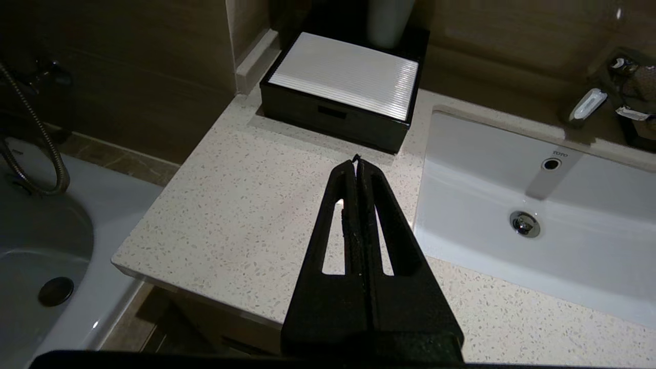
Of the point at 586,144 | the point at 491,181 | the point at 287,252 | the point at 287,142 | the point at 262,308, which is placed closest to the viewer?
the point at 262,308

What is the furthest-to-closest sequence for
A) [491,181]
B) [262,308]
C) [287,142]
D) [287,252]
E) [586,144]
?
[491,181] > [586,144] > [287,142] > [287,252] > [262,308]

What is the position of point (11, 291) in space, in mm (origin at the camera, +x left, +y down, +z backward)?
(876, 285, -909)

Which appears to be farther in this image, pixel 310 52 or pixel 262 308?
pixel 310 52

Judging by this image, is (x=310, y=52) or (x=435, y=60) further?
(x=435, y=60)

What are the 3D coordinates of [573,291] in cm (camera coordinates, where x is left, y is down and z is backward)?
(-40.6, 17.2, -55.2)

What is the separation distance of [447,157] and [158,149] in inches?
24.42

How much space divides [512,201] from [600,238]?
0.165m

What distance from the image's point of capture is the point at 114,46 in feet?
1.764

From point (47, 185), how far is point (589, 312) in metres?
0.942

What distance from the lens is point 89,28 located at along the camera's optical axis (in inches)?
20.65

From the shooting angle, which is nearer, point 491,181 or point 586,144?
point 586,144

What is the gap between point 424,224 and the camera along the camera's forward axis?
585 mm

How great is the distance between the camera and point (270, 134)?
49.1 cm

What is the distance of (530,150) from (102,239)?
797 mm

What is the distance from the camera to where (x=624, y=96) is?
46.1 centimetres

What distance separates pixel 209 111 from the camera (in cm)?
58.9

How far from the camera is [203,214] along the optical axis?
0.402 m

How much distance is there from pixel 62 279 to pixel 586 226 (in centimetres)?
130.2

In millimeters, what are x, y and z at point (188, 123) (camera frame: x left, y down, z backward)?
(269, -124, -632)

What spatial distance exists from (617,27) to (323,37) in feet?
1.499

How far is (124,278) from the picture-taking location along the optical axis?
0.574 meters

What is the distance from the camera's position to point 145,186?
67.9 centimetres
